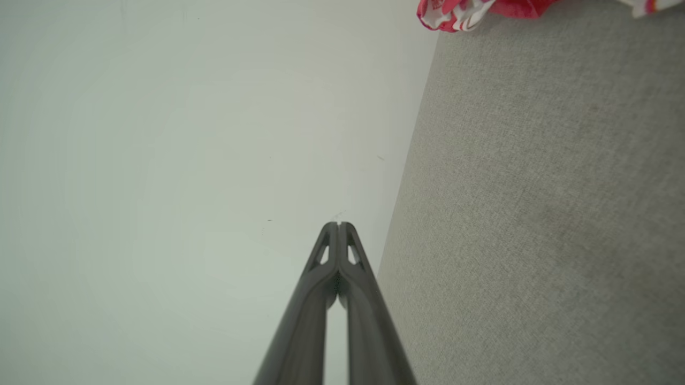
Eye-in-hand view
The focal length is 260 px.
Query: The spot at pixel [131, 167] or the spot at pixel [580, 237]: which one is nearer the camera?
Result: spot at pixel [580, 237]
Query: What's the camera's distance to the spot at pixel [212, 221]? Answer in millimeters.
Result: 448
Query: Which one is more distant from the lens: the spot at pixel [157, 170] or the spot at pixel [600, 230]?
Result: spot at pixel [157, 170]
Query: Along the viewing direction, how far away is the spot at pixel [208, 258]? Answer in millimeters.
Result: 472
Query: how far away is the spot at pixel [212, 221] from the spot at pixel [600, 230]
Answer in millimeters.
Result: 476
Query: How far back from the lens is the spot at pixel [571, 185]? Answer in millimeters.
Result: 137
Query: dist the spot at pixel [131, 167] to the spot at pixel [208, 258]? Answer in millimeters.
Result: 203
